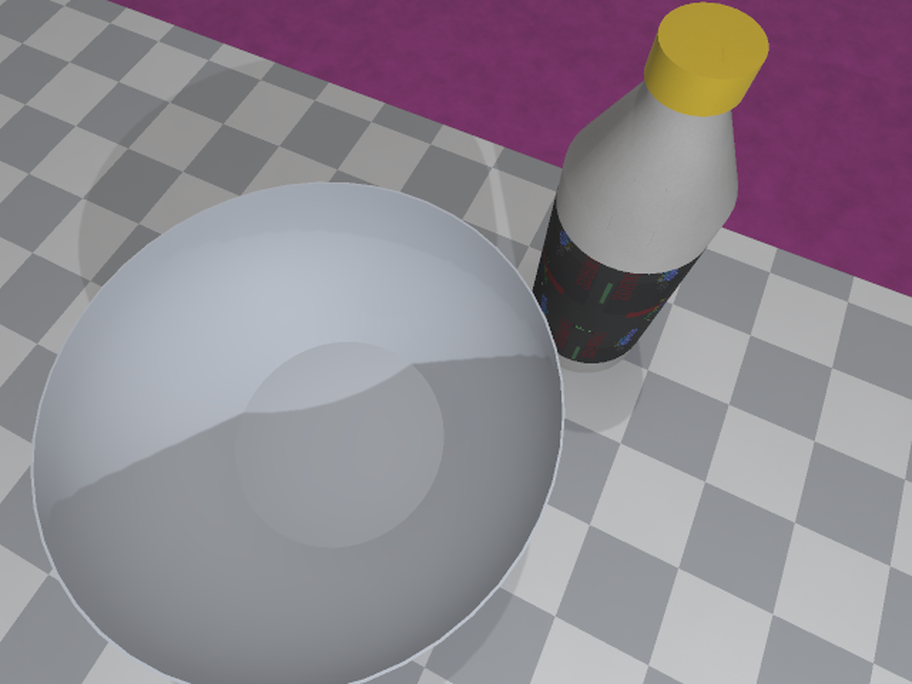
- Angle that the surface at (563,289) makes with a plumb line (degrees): 0
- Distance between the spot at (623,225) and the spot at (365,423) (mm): 167
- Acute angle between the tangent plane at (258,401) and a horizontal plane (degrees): 1
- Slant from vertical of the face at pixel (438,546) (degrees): 46
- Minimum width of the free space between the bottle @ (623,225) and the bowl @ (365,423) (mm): 15
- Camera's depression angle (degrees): 67
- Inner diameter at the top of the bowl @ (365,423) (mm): 204
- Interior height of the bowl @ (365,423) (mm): 75
